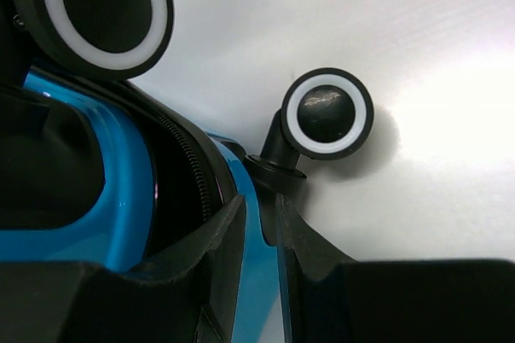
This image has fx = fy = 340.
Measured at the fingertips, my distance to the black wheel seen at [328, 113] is 0.071 m.
